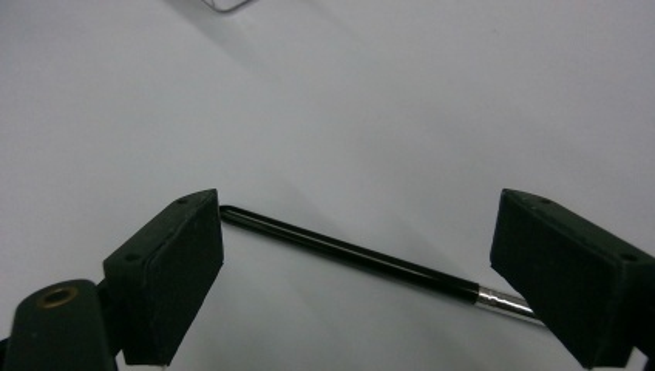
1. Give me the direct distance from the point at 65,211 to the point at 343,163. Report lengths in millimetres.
I'd say 115 mm.
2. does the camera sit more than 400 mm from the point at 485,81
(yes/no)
No.
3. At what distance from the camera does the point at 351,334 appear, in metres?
That's 0.115 m.
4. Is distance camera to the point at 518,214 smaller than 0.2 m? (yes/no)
Yes.
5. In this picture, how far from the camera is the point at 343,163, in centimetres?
That's 14.7 cm.
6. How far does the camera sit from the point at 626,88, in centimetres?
Close to 17.2 cm.
